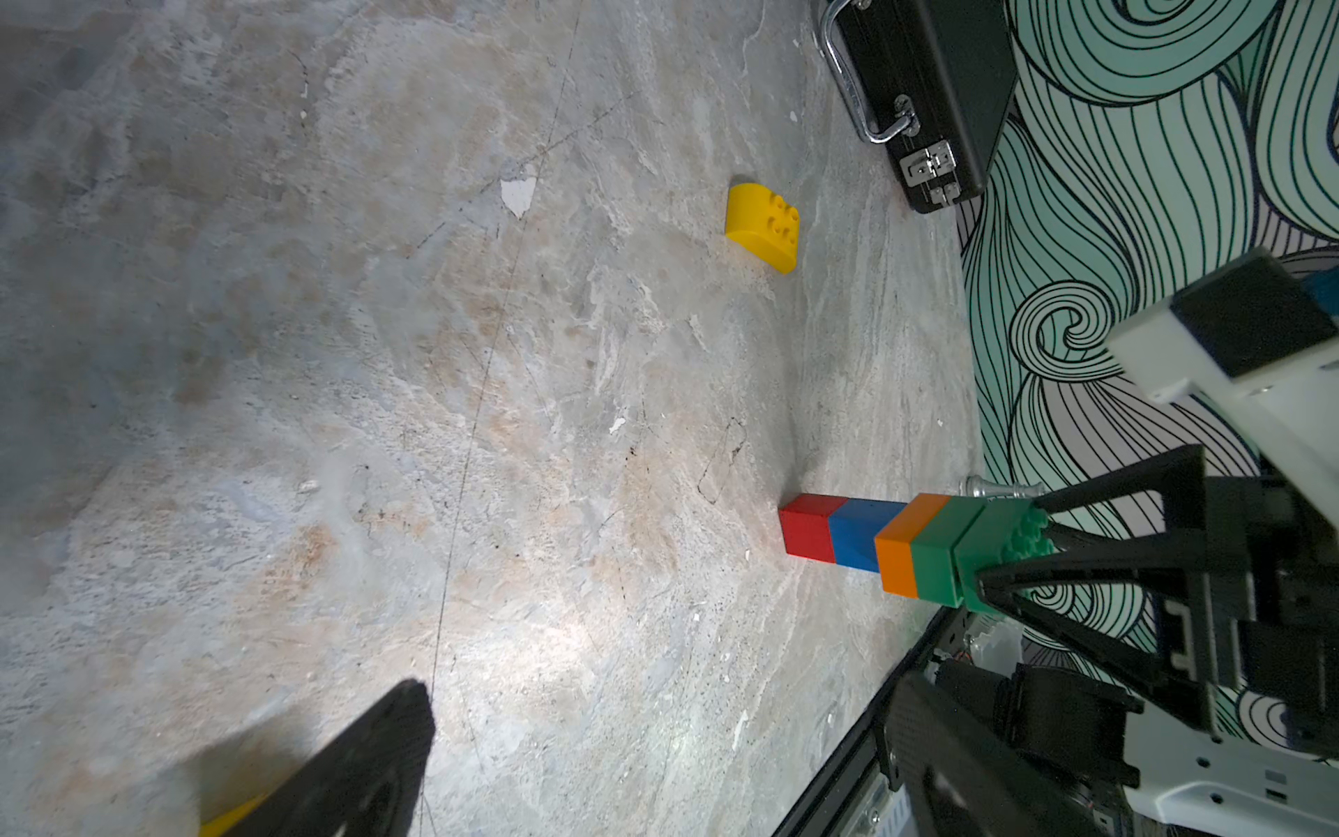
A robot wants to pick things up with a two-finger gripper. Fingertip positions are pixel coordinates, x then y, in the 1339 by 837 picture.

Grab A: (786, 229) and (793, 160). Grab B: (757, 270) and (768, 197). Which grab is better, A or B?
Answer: B

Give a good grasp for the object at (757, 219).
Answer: [[746, 281], [764, 174]]

